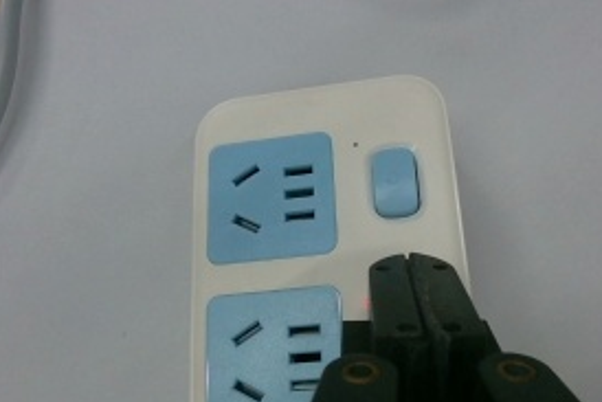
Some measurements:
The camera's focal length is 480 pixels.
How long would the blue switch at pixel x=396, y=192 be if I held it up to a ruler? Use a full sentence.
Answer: Tip to tip, the blue switch at pixel x=396, y=192 measures about 19 mm.
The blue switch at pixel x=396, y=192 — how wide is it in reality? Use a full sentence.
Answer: Width-wise, the blue switch at pixel x=396, y=192 comes in at 12 mm.
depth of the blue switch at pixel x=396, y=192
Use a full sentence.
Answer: The distance from the camera to the blue switch at pixel x=396, y=192 is 120 mm.
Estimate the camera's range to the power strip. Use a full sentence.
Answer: The power strip lies at roughly 125 mm from the camera.
